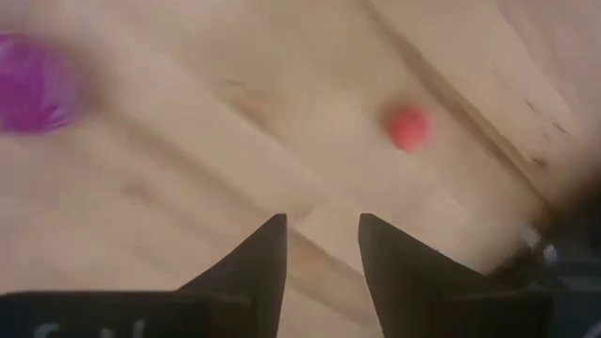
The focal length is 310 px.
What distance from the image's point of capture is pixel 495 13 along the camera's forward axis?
0.554 ft

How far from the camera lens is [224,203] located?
20.4 centimetres

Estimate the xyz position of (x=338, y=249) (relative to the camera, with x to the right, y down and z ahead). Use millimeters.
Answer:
(28, 61, 230)

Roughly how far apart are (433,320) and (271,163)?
146 mm

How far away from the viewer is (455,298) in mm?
54

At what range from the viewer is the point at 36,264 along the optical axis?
21.1cm

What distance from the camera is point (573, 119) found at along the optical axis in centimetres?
20.2

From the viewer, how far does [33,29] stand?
0.496ft

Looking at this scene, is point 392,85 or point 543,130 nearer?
point 392,85

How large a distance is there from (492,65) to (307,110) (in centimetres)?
11.3

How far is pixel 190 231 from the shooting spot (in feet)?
0.692

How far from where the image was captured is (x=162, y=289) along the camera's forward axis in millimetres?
231

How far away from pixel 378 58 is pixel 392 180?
81 mm

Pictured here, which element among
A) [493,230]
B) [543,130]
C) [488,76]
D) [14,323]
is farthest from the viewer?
[493,230]

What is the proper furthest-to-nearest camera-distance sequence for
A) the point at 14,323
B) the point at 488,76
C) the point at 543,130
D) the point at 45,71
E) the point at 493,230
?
the point at 493,230, the point at 543,130, the point at 488,76, the point at 45,71, the point at 14,323

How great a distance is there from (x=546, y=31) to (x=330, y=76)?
12.7cm

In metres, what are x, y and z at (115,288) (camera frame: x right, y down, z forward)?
(-0.139, 0.090, 0.226)

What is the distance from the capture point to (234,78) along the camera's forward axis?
0.170 metres

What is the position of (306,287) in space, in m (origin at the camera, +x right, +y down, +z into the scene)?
(0.005, 0.095, 0.244)

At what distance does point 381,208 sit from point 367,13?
125mm

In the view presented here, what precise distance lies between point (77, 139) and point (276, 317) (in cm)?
16.6

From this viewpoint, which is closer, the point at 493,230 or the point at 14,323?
the point at 14,323

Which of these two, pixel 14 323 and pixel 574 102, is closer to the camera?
pixel 14 323
